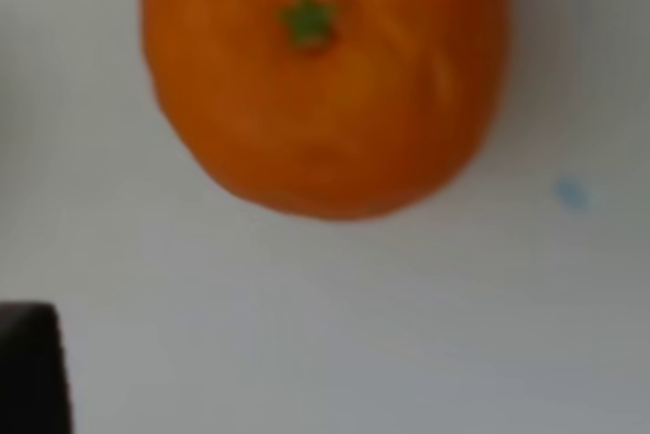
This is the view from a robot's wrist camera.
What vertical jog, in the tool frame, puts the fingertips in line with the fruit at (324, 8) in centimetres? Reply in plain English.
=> From the hand camera's perspective, the fruit at (324, 8) is offset from the gripper centerline by 1.0 cm up.
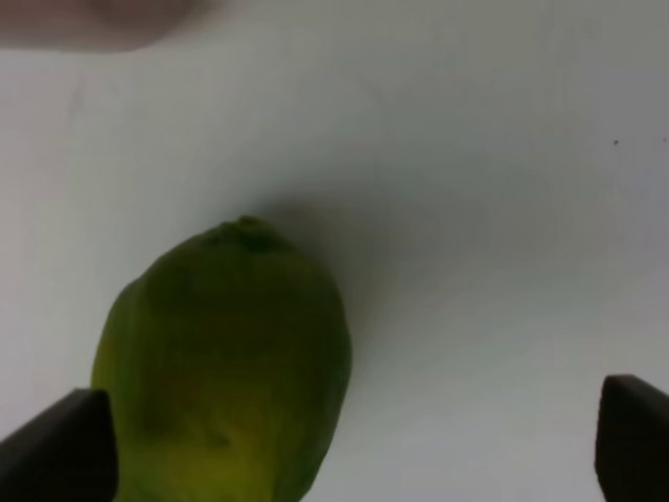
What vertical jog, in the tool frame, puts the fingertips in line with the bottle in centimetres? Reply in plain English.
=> From the hand camera's perspective, the bottle is offset from the gripper centerline by 6.7 cm up.
